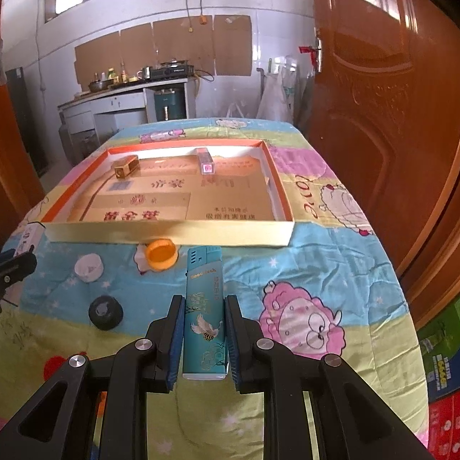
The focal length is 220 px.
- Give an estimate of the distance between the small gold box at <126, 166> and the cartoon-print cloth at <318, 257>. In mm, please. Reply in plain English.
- Estimated: 314 mm.
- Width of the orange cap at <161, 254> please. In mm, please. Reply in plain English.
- Maybe 32 mm.
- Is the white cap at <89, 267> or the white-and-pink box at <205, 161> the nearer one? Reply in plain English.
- It looks like the white cap is nearer.
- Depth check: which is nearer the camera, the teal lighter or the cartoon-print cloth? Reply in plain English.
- The teal lighter is closer.
